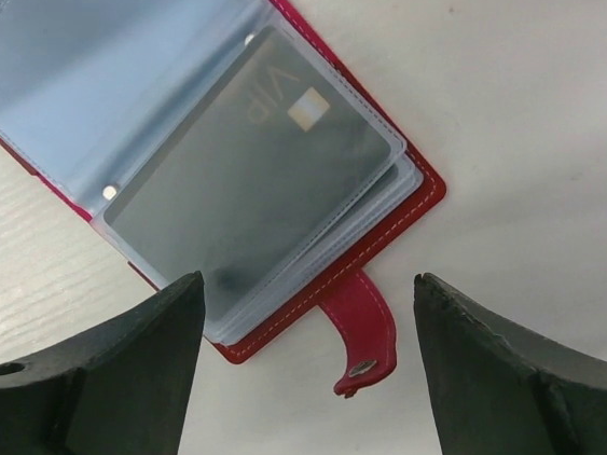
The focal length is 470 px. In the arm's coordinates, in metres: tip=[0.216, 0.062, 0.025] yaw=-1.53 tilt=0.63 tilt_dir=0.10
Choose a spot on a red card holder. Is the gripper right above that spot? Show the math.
Red card holder: pixel (342, 291)
Going straight down, the gripper lands at: (309, 270)
Gap right in the picture ≈ 0.011 m
Gap up in the picture ≈ -0.010 m
Picture right, in the arm's axes = (cos(yaw), sin(yaw)) = (cos(-1.53), sin(-1.53)) = (0.041, -0.999)
Picture up, in the arm's axes = (-sin(yaw), cos(yaw)) = (0.999, 0.041)
Move = gap right × picture right + gap up × picture up = 0.011 × (0.041, -0.999) + (-0.010) × (0.999, 0.041) = (-0.010, -0.011) m
New position = tip + move = (0.216, 0.062) + (-0.010, -0.011) = (0.206, 0.051) m
Distance to move = √((-0.010)² + (-0.011)²) = 0.015 m
Lined up (within 0.02 m)? 0.015 < 0.02, so yes
